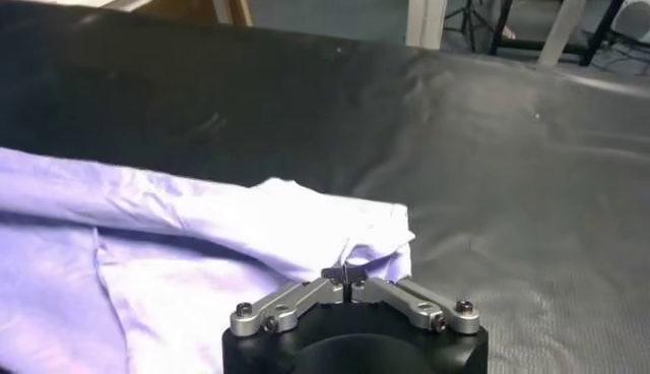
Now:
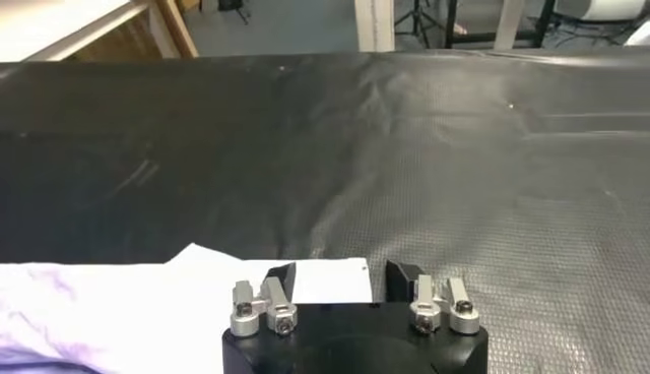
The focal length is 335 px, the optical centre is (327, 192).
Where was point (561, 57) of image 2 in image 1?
[593, 79]
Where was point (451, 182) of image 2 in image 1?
[473, 171]
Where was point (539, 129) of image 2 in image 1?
[558, 140]
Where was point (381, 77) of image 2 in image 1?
[427, 73]
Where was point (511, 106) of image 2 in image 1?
[537, 116]
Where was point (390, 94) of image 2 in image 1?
[433, 88]
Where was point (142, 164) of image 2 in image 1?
[212, 116]
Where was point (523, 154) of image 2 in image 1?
[539, 159]
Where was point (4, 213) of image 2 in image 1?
[99, 139]
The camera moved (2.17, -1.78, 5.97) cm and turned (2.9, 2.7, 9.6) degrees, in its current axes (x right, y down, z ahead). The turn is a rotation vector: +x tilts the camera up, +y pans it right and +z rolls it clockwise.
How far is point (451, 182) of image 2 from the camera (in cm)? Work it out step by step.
Same point in image 1: (473, 171)
Lens distortion: small
Corrected for the turn = (473, 171) rotated by (-2.9, -2.7, -9.6) degrees = (450, 166)
Shift in y = 166 − 182 = -16 px
Pixels from centre = 166 − 192 = -26 px
Depth = (focal length × move down − pixels from centre × move ahead) / shift = (335 × (-1.78) − (-26) × 5.97) / (-16) = (-596.3 − (-155.22)) / (-16) = -441.08 / (-16) = 27.6 cm
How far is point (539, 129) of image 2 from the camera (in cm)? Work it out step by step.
Same point in image 1: (558, 140)
Lens distortion: small
Corrected for the turn = (558, 140) rotated by (-2.9, -2.7, -9.6) degrees = (524, 124)
Shift in x = 524 − 539 = -15 px
Pixels from centre = 524 − 327 = 197 px
Depth = (focal length × move right − pixels from centre × move ahead) / shift = (335 × 2.17 − 197 × 5.97) / (-15) = (726.95 − 1176.09) / (-15) = -449.14 / (-15) = 29.9 cm
